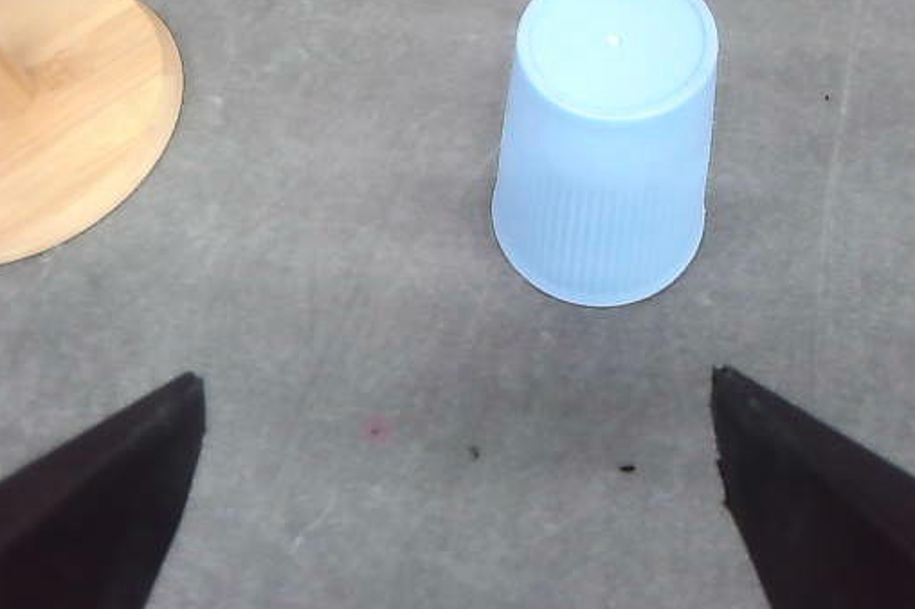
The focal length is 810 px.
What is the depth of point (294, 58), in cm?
37.7
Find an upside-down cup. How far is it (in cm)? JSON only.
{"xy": [606, 134], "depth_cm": 22.5}
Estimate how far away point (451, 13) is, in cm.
38.2
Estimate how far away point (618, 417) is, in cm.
28.9
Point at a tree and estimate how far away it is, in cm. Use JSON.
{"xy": [20, 118], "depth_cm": 35.9}
